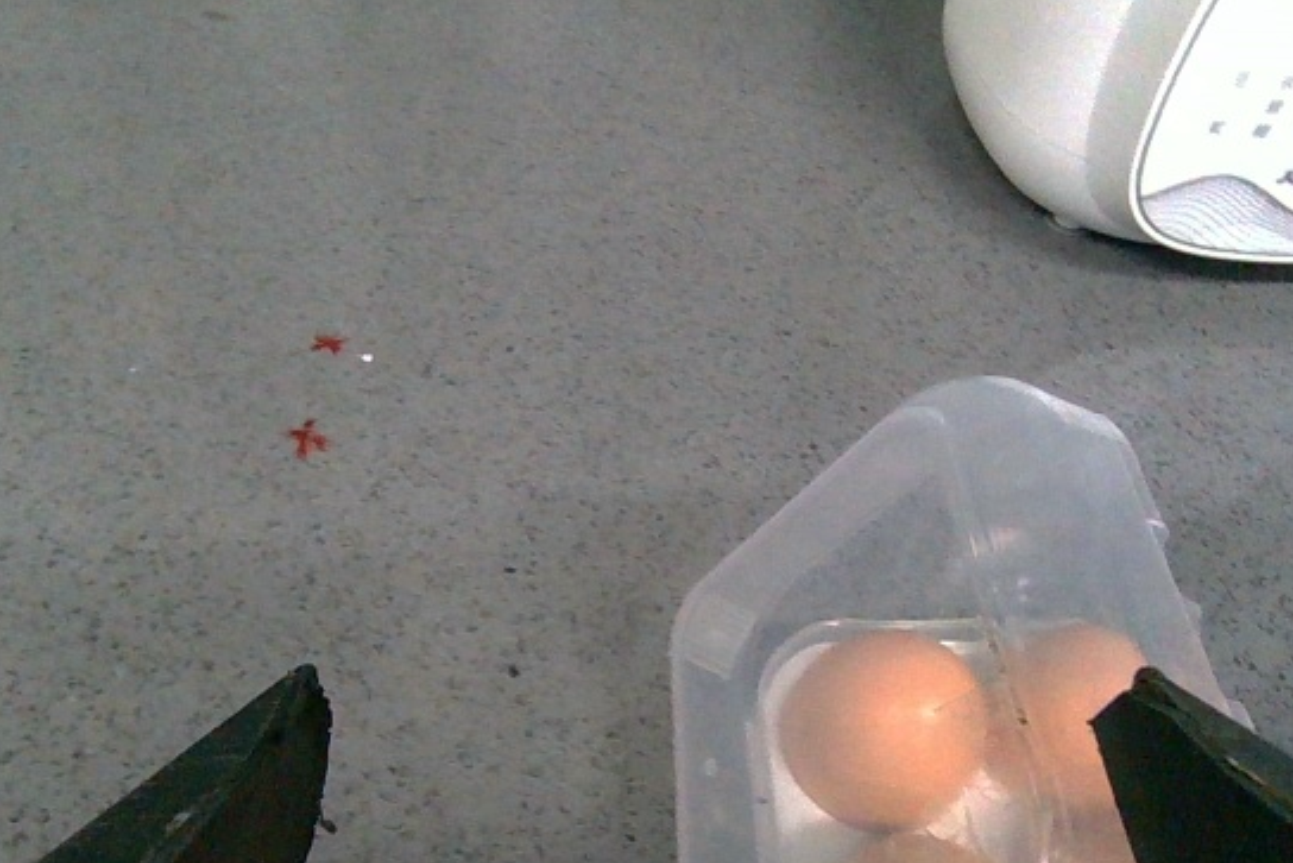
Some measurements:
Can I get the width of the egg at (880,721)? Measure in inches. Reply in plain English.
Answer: 1.6 inches wide.
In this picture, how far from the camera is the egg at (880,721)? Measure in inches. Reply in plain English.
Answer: Somewhere near 7.5 inches.
